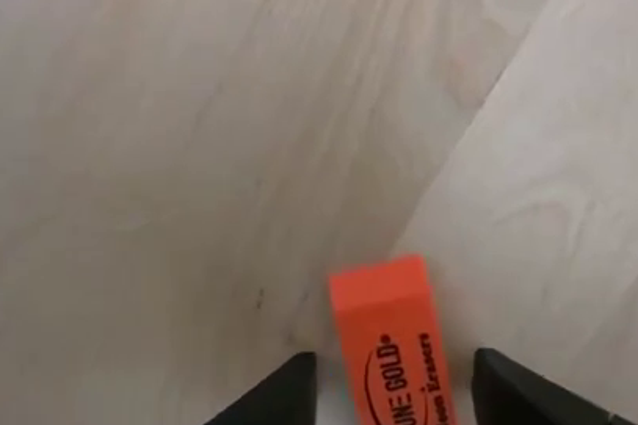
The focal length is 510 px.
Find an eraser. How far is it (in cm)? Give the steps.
Location: (381, 295)
Edge pixels: (351, 388), (445, 367)
Size in pixels = sqrt((445 - 351)^2 + (388 - 367)^2) = 96 px
Real size ≈ 1.8 cm
Depth = focal length * real size / size in pixels = 510 * 1.8 / 96 = 9.6 cm
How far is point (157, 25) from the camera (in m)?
0.094
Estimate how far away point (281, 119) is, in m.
0.097
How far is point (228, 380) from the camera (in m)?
0.108
